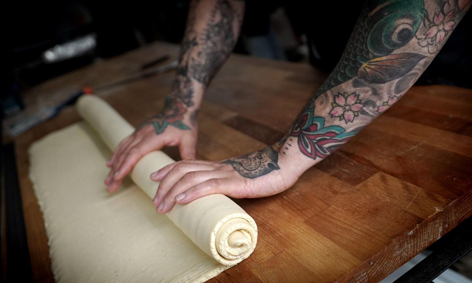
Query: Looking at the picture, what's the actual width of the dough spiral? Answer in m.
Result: 0.087 m
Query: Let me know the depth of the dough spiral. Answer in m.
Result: 0.760 m
